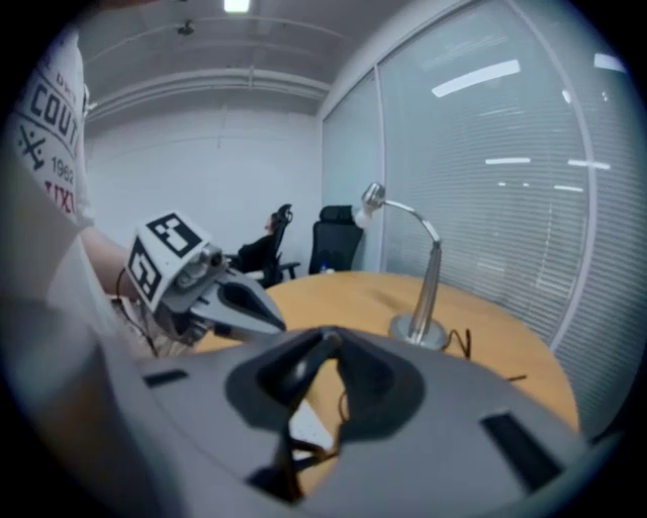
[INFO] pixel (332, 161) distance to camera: 160 cm
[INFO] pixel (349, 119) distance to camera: 120 cm
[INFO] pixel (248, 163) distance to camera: 165 cm
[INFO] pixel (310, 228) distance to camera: 207 cm
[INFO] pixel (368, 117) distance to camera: 98 cm
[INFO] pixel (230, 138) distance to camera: 150 cm
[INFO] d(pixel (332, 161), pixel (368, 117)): 69 cm
